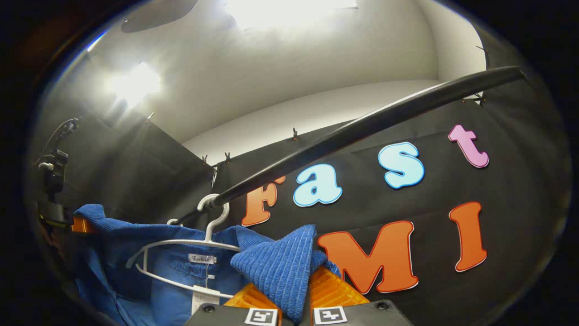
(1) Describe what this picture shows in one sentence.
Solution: A gripper with orange fingers is at a blue garment near a white hanger and a black rail, with colourful letters on a dark backdrop behind.
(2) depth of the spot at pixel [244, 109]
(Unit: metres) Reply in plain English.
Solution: Looks like 2.38 meters.
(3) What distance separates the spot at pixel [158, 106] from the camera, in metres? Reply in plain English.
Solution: The camera is 2.19 meters from the spot at pixel [158, 106].
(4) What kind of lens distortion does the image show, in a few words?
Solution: Wide fisheye distortion with dark corners
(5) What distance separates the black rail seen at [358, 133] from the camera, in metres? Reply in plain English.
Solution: Maybe 0.13 meters.
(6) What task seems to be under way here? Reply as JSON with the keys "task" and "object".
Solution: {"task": "handling a garment on a hanger at a rail", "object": "blue garment"}
